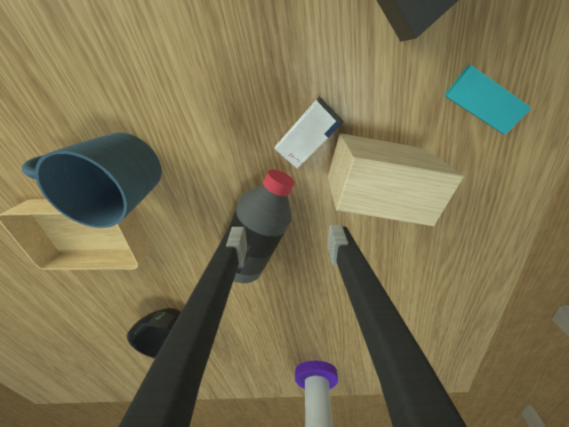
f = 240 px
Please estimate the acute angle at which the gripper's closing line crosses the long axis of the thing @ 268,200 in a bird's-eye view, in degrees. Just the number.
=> 65
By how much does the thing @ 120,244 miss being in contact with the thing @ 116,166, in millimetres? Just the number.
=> 15
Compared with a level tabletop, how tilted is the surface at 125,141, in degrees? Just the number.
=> 87
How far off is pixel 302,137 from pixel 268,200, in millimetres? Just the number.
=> 73
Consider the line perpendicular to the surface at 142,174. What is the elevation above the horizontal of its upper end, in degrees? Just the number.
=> 3
